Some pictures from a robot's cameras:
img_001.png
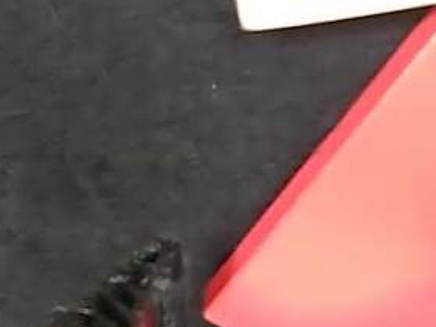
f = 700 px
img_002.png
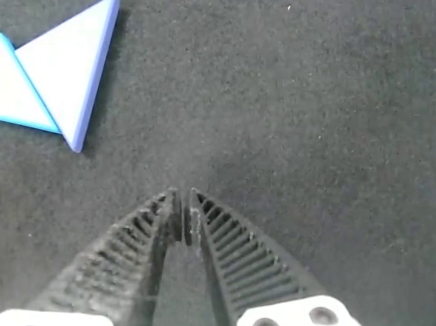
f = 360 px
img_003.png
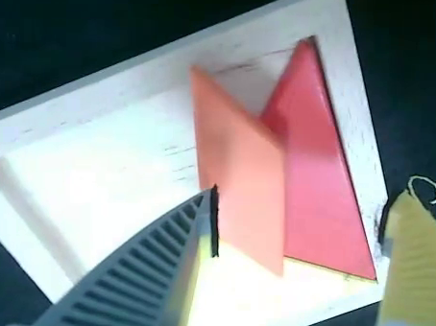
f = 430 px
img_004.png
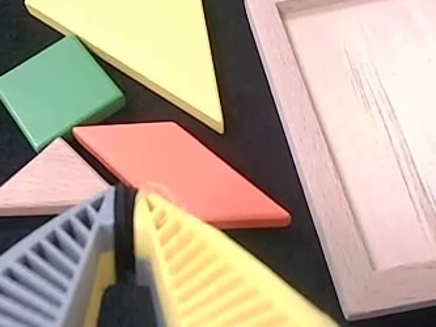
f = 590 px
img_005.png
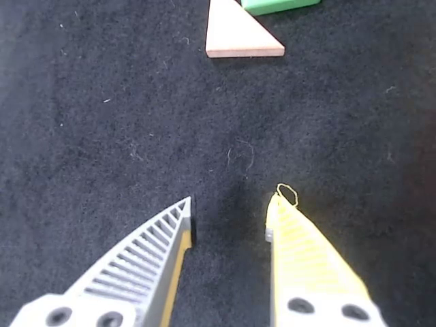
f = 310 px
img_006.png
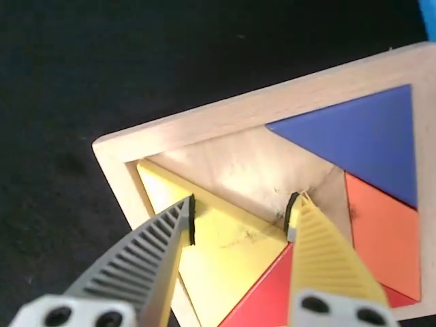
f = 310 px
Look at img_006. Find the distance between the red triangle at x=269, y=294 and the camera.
The red triangle at x=269, y=294 has a depth from the camera of 15.7 centimeters.
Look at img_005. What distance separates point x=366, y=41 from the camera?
Relative to the camera, point x=366, y=41 sits at a depth of 13.4 centimeters.
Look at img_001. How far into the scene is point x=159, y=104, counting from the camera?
From the lens, point x=159, y=104 is about 12.4 centimeters away.
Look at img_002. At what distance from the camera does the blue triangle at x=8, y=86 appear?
Looking through the camera, the blue triangle at x=8, y=86 is about 14.7 centimeters away.
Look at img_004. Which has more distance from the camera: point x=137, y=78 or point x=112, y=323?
Between point x=112, y=323 and point x=137, y=78, the more distant from the lens is point x=137, y=78.
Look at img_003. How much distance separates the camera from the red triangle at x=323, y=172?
The range from the camera to the red triangle at x=323, y=172 is 13.7 centimeters.
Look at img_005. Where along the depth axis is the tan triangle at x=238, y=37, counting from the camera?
Looking through the camera, the tan triangle at x=238, y=37 is about 13.7 centimeters away.
